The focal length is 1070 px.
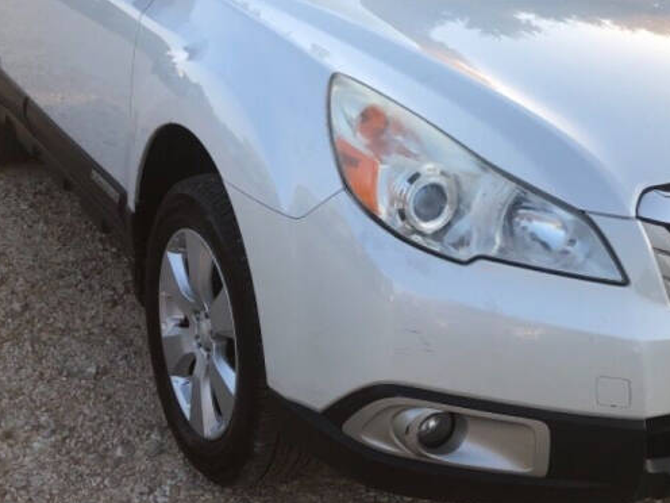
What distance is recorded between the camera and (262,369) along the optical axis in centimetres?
235

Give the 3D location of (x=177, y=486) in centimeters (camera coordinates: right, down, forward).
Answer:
(-40, 60, 281)

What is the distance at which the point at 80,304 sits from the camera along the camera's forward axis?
386 centimetres

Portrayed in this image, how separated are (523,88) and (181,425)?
4.15 ft

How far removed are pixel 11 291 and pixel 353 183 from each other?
220 cm

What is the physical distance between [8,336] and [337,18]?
172 cm

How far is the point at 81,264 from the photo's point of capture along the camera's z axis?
419 centimetres

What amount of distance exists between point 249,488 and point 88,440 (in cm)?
58

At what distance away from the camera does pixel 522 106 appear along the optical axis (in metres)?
2.19

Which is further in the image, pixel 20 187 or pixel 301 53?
pixel 20 187

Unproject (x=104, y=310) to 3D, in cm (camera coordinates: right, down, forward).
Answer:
(-80, 20, 383)

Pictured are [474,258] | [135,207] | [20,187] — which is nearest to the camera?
[474,258]

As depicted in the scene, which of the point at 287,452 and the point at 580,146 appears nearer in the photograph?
the point at 580,146

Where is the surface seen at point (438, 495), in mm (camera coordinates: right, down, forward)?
(210, 491, 2178)

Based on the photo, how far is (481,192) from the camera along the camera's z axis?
2.05 meters

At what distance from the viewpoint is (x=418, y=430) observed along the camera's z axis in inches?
83.7

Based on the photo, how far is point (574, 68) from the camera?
244cm

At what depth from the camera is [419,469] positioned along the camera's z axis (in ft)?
7.05

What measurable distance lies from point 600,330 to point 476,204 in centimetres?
33

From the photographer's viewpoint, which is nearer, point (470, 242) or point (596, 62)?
point (470, 242)

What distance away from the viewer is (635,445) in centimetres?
203

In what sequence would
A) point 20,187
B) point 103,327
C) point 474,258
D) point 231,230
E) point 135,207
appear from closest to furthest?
point 474,258 < point 231,230 < point 135,207 < point 103,327 < point 20,187

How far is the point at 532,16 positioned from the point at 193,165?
38.7 inches
